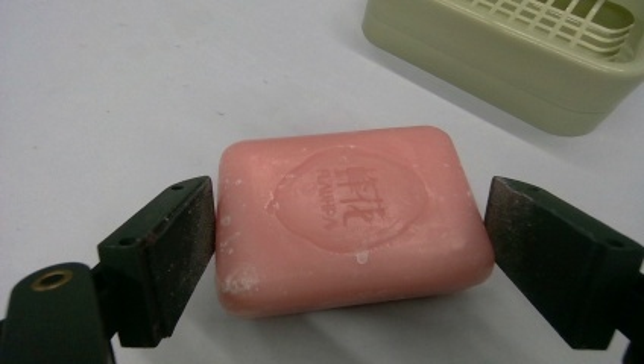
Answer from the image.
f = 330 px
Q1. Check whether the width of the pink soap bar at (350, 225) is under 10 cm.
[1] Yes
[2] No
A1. [1]

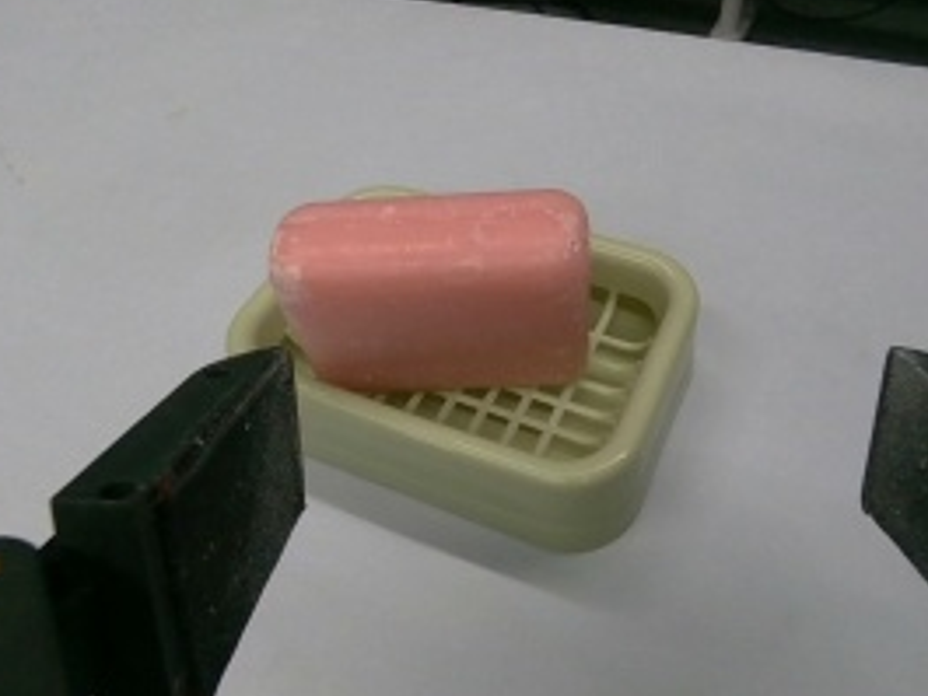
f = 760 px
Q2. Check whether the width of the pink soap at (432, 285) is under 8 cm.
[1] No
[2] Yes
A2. [2]

